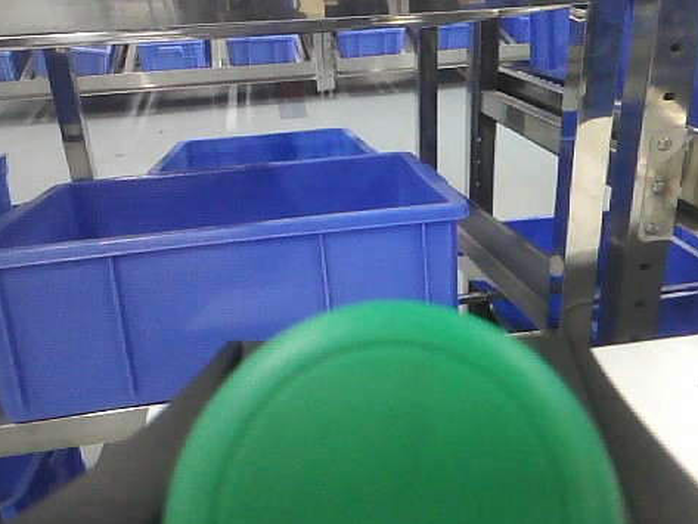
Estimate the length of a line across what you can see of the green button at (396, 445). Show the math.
True size ≈ 4.4 cm
Endpoints: (185, 445), (602, 445)
Apparent size = 602 − 185 = 417 px
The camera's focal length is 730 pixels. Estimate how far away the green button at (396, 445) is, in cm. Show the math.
Distance from the camera = focal length × true size / apparent size = 730 × 4.4 / 417 = 7.7 cm
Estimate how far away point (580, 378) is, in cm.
10.4
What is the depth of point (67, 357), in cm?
68.2
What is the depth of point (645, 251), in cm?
80.1
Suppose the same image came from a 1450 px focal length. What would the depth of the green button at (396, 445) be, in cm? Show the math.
Distance from the camera = focal length × true size / apparent size = 1450 × 4.4 / 417 = 15.3 cm
